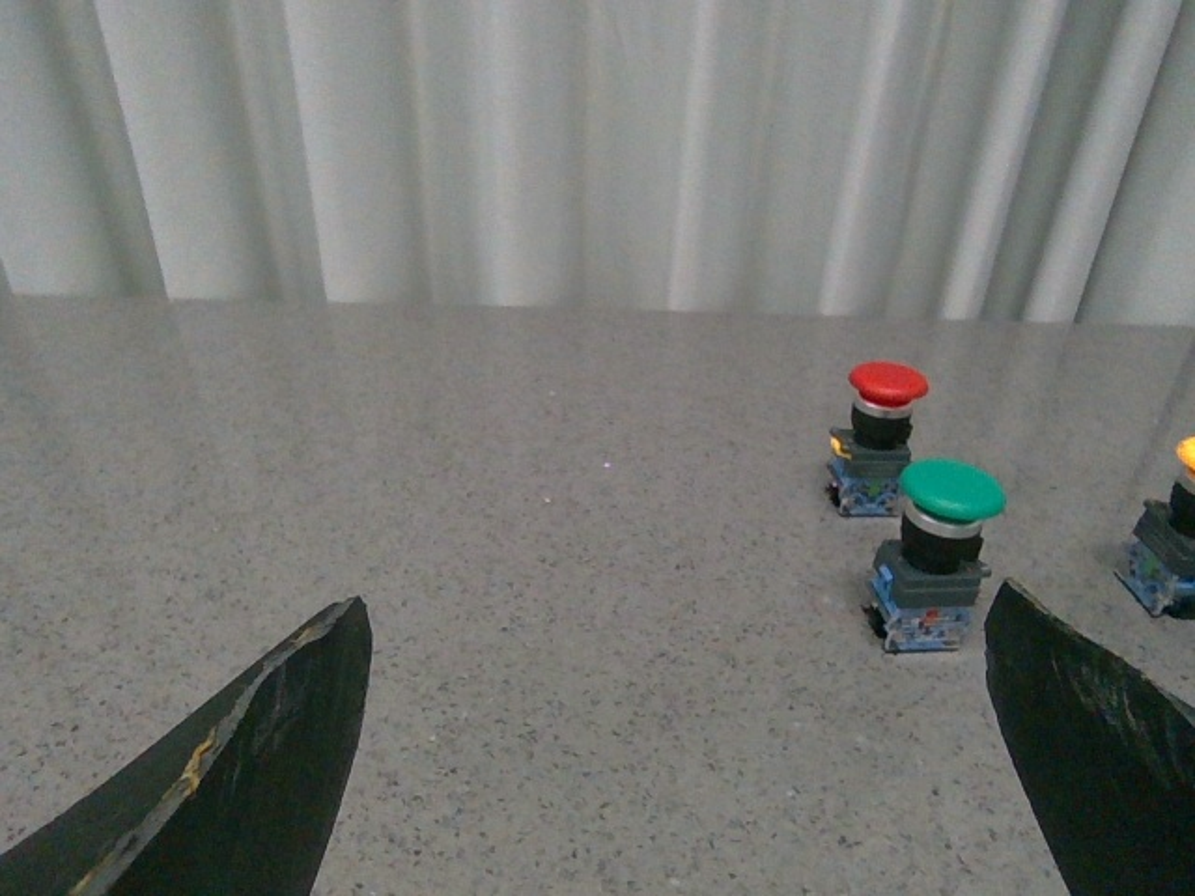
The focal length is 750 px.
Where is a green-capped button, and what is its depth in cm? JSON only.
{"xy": [953, 490], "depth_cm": 27.7}
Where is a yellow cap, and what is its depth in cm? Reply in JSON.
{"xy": [1184, 448], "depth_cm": 30.9}
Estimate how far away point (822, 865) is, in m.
0.23
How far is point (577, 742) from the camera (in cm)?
26.4
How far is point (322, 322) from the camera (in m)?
0.65
